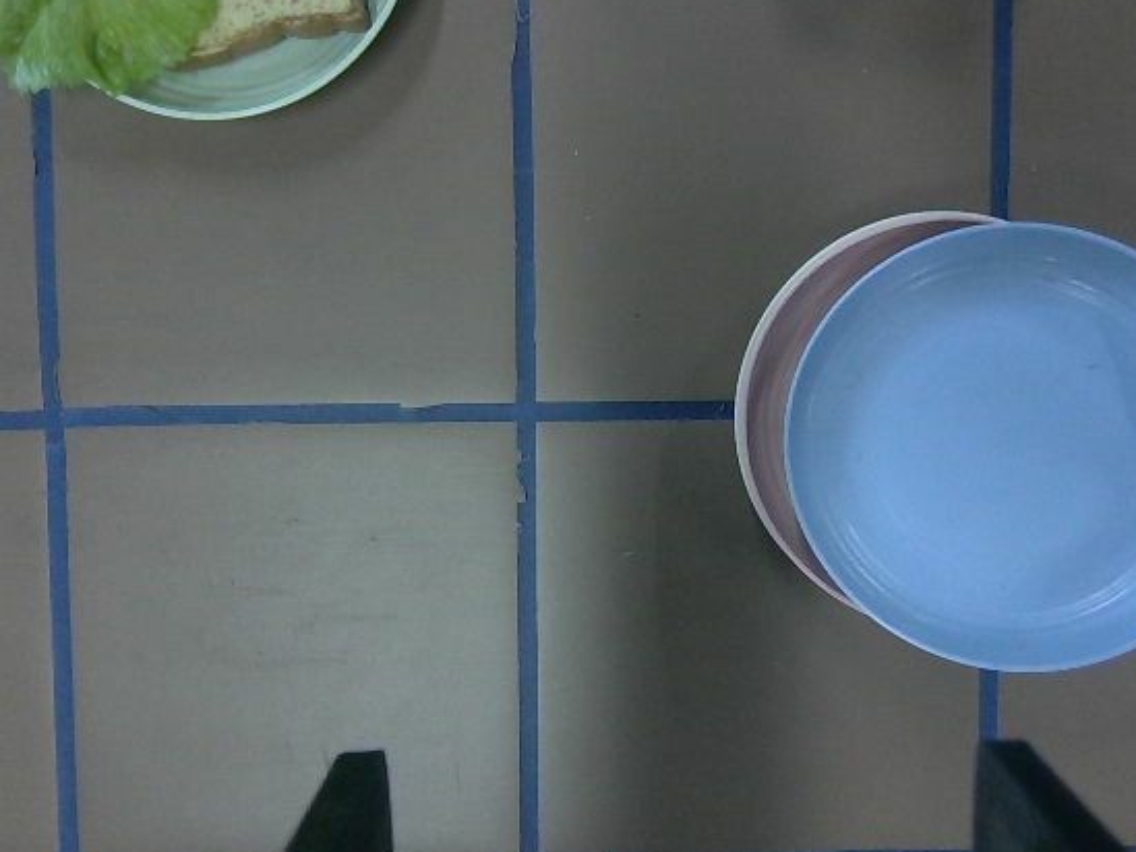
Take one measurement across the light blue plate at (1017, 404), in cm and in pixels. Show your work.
Real size ≈ 19.8 cm
Edge pixels: (996, 666), (1043, 226)
Size in the image = √((1043 - 996)² + (666 - 226)²) = 443 px
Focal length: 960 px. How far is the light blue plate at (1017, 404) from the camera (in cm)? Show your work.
Depth = focal length · real size / size in the image = 960 · 19.8 / 443 = 42.9 cm
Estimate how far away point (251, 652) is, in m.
0.498
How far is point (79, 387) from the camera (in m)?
0.488
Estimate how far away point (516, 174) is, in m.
0.488
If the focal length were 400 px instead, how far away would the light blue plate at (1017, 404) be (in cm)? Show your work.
Depth = focal length · real size / size in the image = 400 · 19.8 / 443 = 17.9 cm
